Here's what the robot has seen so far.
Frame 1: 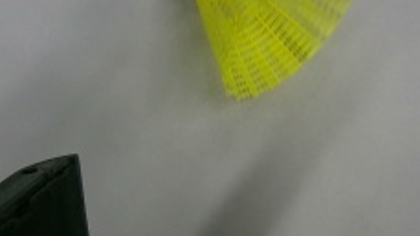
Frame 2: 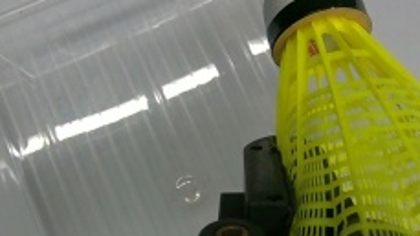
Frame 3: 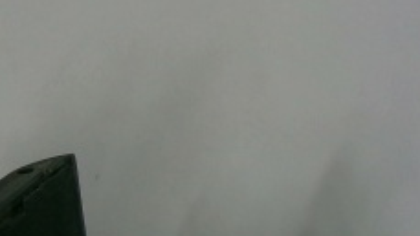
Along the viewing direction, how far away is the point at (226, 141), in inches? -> The point at (226, 141) lies at roughly 6.0 inches from the camera.
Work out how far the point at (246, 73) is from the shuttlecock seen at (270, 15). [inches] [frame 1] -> A string stretched from the point at (246, 73) to the shuttlecock seen at (270, 15) would measure 1.1 inches.
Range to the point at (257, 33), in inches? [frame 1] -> The photo places the point at (257, 33) at a depth of 7.1 inches.
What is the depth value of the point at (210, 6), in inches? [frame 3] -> From the lens, the point at (210, 6) is about 7.1 inches away.
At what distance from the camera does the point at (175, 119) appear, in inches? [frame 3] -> Along the camera's viewing axis, the point at (175, 119) is 6.1 inches out.
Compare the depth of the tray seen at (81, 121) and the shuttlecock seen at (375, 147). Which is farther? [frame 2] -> Of the tray seen at (81, 121) and the shuttlecock seen at (375, 147), the camera is farther from the tray.
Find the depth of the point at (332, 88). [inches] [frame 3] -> The estimated depth of the point at (332, 88) from the camera is 6.6 inches.
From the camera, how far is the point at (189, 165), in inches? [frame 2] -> The distance from the camera to the point at (189, 165) is 8.0 inches.
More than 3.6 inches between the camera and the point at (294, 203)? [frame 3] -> Yes.
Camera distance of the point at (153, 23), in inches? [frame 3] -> The camera is separated from the point at (153, 23) by 6.8 inches.
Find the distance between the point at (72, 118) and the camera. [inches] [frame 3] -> As far as I can tell, the point at (72, 118) is 6.0 inches from the camera.
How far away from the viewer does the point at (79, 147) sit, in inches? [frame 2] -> The camera's distance to the point at (79, 147) comes out to 8.2 inches.
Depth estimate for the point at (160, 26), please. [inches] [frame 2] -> In camera coordinates, the point at (160, 26) has a depth of 8.5 inches.
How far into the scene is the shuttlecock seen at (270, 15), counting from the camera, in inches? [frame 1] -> From where the picture was taken, the shuttlecock seen at (270, 15) is about 7.1 inches away.
